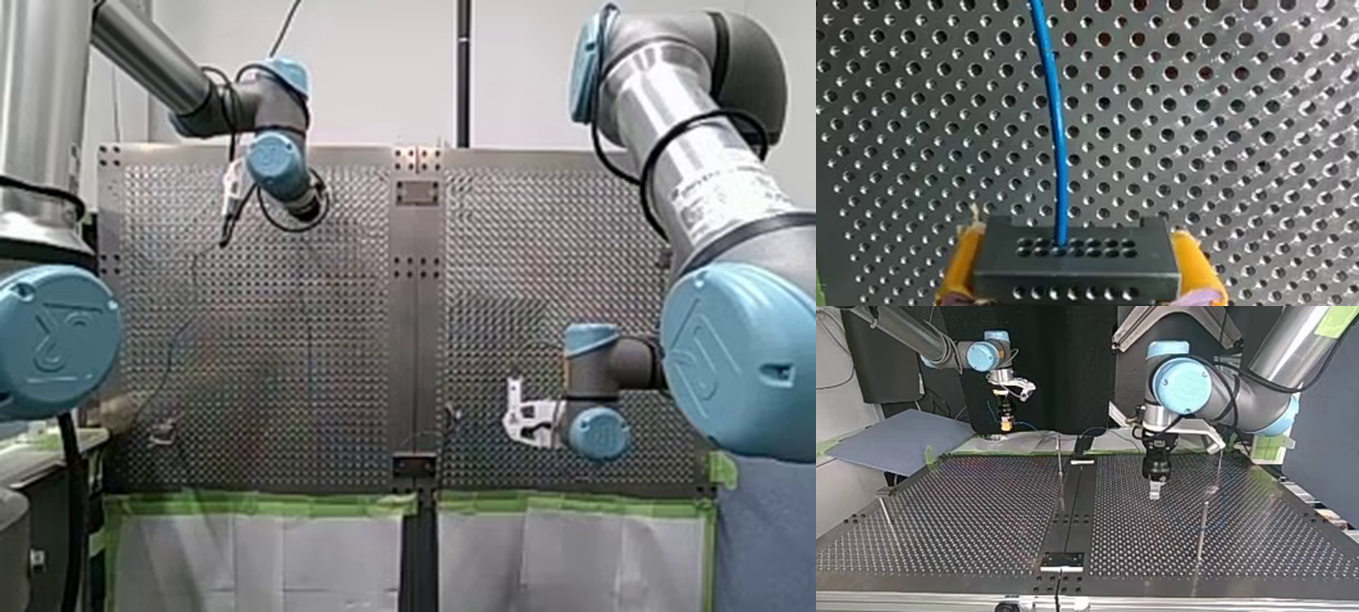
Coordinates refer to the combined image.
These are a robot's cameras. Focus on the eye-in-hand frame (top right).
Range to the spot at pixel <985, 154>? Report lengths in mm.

Around 376 millimeters.

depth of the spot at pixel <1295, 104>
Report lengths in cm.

Around 33.6 centimeters.

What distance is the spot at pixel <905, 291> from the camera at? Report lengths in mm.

Around 432 millimeters.

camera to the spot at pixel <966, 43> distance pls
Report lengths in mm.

Around 340 millimeters.

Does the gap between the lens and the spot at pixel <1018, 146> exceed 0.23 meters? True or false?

True.

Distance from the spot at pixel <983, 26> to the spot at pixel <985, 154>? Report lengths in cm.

Around 8.7 centimeters.

